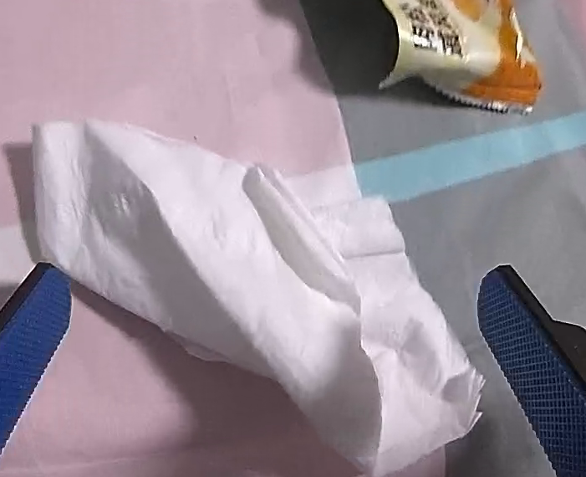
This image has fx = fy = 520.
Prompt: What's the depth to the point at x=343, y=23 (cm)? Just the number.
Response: 17.0

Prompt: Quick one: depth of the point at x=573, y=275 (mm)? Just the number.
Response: 182

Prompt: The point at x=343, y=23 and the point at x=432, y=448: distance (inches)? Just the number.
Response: 5.6

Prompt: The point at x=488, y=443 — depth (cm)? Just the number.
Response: 15.5

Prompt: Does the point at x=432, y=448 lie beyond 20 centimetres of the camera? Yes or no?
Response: no

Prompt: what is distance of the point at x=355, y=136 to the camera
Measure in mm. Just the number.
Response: 161

